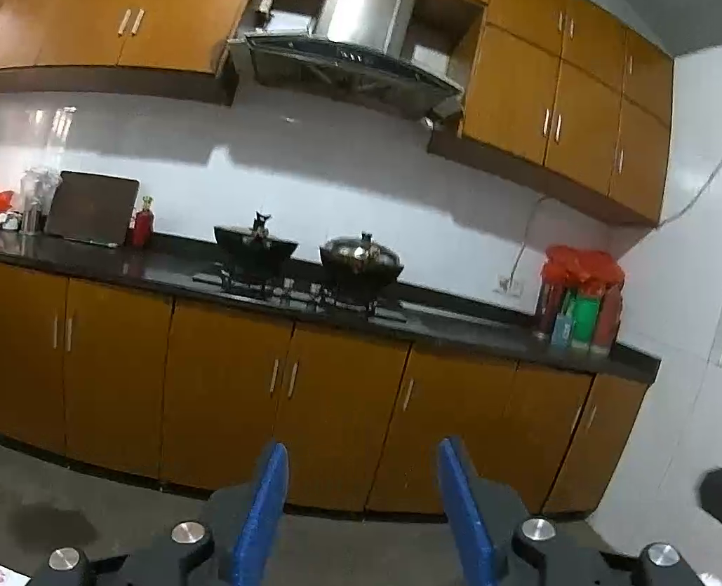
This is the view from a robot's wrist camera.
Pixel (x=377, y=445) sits 1.43 metres from the camera.
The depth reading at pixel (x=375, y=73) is 1.42 metres.
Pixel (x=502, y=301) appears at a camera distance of 2.05 metres.
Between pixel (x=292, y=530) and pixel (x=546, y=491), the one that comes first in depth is pixel (x=292, y=530).
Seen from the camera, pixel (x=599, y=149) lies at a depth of 1.64 metres.
